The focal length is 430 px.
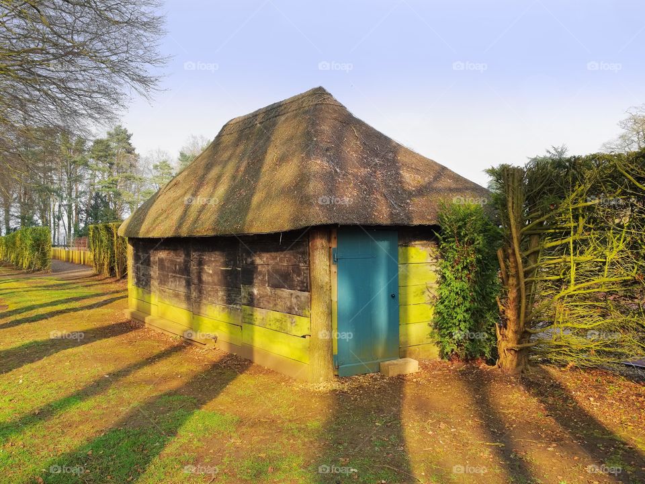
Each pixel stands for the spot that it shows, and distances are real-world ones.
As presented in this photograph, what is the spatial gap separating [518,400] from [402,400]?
1569mm

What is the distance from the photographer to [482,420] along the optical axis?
17.7 feet

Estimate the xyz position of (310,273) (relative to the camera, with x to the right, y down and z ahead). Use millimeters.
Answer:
(-194, 498, 6750)

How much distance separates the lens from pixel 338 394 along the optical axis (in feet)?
20.8

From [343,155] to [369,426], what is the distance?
4.50 m

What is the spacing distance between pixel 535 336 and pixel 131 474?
7.19m

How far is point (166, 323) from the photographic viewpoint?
36.0ft

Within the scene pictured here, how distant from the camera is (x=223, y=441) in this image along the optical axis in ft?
16.0

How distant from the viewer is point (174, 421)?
5414 mm

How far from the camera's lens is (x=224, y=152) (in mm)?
11000

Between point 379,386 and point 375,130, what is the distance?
5437 millimetres

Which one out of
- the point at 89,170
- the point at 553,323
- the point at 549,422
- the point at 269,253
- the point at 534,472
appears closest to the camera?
the point at 534,472

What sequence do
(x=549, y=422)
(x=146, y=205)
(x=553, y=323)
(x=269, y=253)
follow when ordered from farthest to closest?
(x=146, y=205), (x=269, y=253), (x=553, y=323), (x=549, y=422)

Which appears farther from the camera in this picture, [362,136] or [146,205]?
[146,205]

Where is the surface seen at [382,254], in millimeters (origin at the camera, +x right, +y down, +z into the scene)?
(1029, 213, 7406)

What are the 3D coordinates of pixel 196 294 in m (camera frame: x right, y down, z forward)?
(-2.86, 1.20, 9.82)

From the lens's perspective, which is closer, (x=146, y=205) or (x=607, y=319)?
(x=607, y=319)

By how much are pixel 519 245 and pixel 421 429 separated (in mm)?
3300

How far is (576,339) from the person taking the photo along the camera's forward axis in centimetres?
620

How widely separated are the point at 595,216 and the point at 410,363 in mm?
3569

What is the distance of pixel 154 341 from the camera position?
10258mm

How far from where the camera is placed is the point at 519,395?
608 centimetres

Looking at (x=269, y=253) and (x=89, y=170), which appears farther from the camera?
(x=89, y=170)
